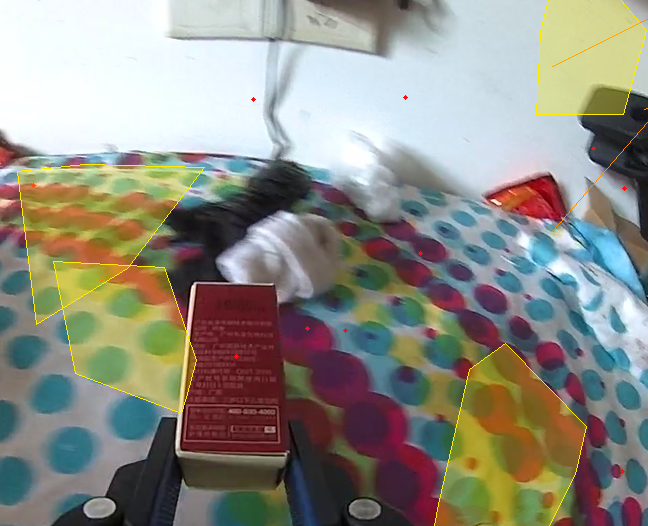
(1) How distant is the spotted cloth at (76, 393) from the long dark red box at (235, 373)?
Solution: I get 115 mm.
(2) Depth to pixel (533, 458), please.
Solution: That's 181 mm.
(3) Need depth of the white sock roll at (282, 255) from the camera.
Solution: Close to 212 mm.
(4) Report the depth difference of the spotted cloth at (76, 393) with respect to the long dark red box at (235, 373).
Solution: It's 58 mm deeper.
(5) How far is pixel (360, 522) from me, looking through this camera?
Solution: 70 mm, roughly.
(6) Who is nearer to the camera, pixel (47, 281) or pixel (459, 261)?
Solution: Looks like pixel (47, 281).
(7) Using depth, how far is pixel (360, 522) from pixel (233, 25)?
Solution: It comes to 338 mm.
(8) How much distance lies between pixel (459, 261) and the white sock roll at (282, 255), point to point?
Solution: My estimate is 152 mm.
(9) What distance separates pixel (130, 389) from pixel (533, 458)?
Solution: That's roughly 210 mm.
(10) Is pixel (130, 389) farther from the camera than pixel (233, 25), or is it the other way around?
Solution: It would be pixel (233, 25).
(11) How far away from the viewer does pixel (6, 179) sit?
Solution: That's 312 mm.
